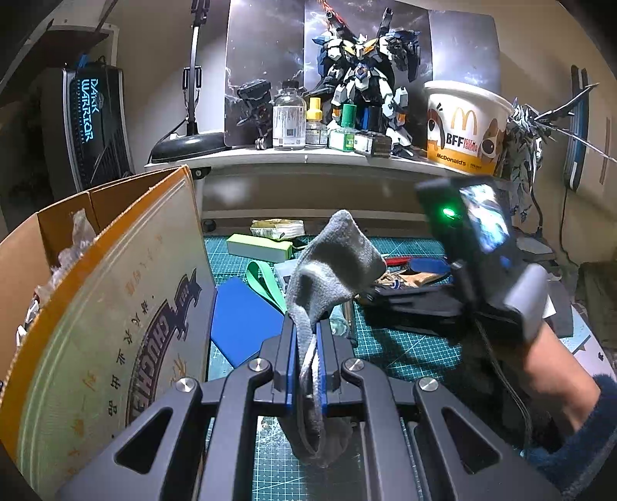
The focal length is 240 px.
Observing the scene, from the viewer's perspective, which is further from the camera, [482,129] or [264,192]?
[264,192]

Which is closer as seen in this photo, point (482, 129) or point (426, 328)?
point (426, 328)

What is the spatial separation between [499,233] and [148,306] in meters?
0.214

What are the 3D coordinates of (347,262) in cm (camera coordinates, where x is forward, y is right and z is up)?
(12.3, 2.0, -0.2)

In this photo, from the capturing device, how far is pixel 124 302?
0.277ft

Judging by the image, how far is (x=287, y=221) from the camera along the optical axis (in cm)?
35.7

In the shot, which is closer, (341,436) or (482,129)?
(341,436)

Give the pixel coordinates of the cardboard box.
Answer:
[96,293]

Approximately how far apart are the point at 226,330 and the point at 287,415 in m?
0.176

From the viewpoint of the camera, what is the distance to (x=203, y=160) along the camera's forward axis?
31.1cm

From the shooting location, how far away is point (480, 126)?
0.245 metres

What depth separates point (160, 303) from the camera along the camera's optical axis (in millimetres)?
123

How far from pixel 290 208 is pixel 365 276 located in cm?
32.8

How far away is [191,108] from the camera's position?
12.52 inches

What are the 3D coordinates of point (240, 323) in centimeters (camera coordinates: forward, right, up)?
(23.3, -7.0, -6.7)

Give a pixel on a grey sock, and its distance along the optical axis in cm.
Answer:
(332, 266), 12.2 cm

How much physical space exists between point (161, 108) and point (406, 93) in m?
0.485

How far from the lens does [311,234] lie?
1.306 ft

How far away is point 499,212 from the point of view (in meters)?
0.122
